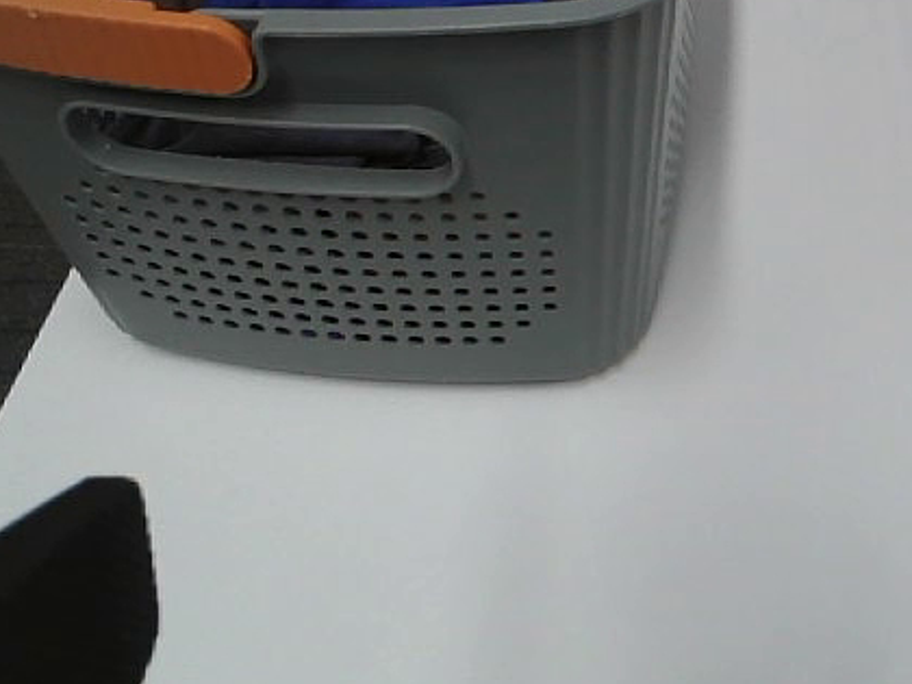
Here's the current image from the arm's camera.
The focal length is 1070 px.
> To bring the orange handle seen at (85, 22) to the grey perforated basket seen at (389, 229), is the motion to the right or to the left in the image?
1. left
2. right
2
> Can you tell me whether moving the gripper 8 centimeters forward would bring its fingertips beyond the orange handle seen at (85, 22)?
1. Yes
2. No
2
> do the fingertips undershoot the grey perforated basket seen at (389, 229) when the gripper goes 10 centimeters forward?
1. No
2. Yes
2
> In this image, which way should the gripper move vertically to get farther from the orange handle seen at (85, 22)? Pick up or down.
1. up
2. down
2
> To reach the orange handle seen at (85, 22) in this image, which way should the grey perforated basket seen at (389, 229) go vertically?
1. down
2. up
2
